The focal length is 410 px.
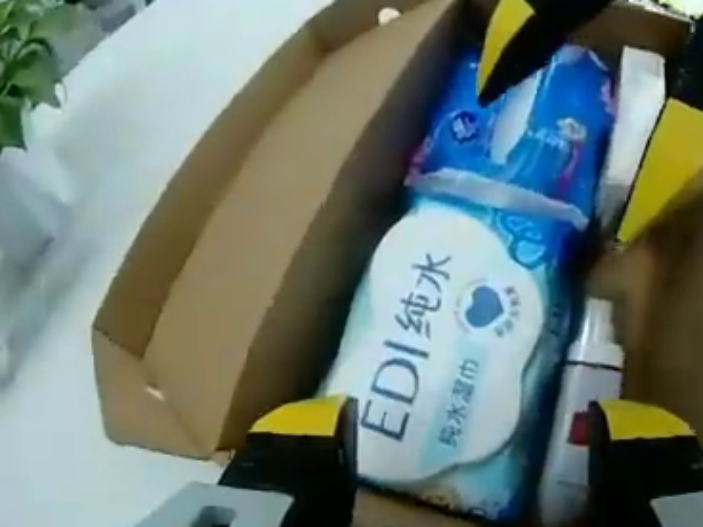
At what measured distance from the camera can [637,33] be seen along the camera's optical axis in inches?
6.80

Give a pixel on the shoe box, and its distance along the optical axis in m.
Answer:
(226, 247), 0.214 m

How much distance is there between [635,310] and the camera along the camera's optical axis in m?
0.171

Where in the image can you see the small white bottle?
[583,409]

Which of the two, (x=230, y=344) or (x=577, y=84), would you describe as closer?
(x=230, y=344)

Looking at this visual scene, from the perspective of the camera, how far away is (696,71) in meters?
0.066

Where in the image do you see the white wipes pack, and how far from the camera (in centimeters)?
(455,361), 14.0 centimeters

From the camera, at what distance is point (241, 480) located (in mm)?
76

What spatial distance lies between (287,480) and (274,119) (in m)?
0.277

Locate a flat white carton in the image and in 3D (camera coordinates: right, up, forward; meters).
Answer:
(637, 132), at (0.136, 0.064, 0.154)

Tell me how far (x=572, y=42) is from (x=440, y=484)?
0.262m

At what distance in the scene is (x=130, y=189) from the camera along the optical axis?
360 mm

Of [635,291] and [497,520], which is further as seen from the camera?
[635,291]

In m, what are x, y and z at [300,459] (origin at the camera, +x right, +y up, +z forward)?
(-0.014, -0.043, 0.084)

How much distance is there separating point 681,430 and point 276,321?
0.132 meters

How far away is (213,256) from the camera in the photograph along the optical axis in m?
0.223

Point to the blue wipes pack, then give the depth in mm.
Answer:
(530, 132), 177 mm

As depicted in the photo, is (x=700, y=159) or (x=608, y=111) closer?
(x=700, y=159)

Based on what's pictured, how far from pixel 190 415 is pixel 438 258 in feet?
0.402

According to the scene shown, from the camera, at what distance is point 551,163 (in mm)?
171

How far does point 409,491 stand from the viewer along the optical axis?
0.135 m

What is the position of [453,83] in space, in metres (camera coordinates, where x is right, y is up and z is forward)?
(0.056, 0.105, 0.214)
